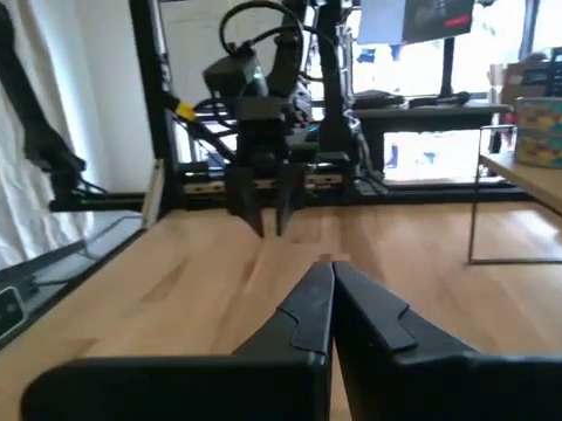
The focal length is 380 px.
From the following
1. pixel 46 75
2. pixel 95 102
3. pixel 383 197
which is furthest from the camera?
pixel 95 102

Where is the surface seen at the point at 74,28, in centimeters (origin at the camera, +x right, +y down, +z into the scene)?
(-134.3, -118.6, 254.7)

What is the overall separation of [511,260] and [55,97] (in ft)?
8.21

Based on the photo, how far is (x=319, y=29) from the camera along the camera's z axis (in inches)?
24.58

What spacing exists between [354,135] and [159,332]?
476 mm

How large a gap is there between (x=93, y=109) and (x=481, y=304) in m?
2.89

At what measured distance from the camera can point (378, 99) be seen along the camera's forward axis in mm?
1097

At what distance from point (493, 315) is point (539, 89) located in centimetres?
208.9

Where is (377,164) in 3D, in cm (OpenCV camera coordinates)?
(26.9, -12.8, 104.7)

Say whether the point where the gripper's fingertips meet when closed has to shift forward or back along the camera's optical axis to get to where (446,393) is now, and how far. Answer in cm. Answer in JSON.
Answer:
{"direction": "back", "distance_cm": 6.8}

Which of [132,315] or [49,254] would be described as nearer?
[132,315]

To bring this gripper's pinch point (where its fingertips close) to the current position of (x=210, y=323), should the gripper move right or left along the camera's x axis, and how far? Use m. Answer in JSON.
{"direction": "left", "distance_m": 0.092}

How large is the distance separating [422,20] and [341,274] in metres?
1.40

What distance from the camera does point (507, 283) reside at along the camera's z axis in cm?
44.2

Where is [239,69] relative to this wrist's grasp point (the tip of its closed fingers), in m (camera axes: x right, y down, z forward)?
(-0.060, -0.169, 0.300)

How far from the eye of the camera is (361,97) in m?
1.11

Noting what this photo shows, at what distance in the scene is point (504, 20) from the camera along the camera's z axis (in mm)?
2831

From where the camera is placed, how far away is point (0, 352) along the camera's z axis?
392mm

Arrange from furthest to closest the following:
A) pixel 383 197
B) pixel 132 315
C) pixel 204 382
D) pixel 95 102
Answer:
pixel 95 102
pixel 383 197
pixel 132 315
pixel 204 382

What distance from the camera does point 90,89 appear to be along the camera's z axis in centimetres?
269.6

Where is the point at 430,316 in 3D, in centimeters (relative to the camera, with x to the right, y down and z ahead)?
(15.8, 11.2, 39.5)

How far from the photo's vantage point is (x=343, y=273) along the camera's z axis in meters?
0.10

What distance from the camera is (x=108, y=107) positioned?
2757 mm

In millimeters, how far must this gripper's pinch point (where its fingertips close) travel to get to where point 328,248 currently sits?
468

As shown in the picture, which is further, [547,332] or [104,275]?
[104,275]

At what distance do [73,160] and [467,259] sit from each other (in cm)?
76.8

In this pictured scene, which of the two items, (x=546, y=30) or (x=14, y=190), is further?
(x=546, y=30)
